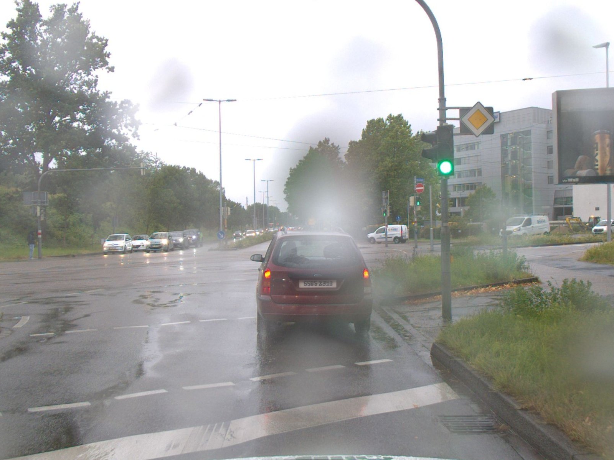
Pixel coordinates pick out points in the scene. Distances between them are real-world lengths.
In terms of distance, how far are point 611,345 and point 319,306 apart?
138 inches

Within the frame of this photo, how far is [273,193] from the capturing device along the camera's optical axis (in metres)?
8.14

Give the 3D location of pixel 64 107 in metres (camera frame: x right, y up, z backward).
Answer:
(-20.70, 9.94, -53.05)

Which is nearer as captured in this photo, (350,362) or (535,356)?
(535,356)

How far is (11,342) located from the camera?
8.55 meters

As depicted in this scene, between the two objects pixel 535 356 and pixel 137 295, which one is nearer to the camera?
pixel 535 356

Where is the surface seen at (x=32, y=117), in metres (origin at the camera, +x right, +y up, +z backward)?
(-24.69, 9.68, -55.91)

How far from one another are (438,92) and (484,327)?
14.6 ft

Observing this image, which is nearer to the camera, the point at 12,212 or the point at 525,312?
the point at 525,312

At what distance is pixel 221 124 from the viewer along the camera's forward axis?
4430cm

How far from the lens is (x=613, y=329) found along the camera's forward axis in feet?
22.6

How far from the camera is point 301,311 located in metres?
8.03

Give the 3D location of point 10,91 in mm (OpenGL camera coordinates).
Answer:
(-26464, 11782, -55581)

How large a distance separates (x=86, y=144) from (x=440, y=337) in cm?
5248

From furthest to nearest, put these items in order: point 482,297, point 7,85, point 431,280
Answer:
1. point 7,85
2. point 431,280
3. point 482,297

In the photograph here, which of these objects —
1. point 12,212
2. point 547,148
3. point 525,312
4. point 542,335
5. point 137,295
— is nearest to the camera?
point 542,335

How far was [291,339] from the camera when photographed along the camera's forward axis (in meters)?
8.32

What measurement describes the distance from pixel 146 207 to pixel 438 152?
61.4m

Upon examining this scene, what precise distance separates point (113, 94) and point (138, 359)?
53.5 meters

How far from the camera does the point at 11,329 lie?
9.50 meters

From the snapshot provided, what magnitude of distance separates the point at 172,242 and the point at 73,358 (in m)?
42.8

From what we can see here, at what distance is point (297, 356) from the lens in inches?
314

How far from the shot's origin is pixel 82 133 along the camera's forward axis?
52.6 metres
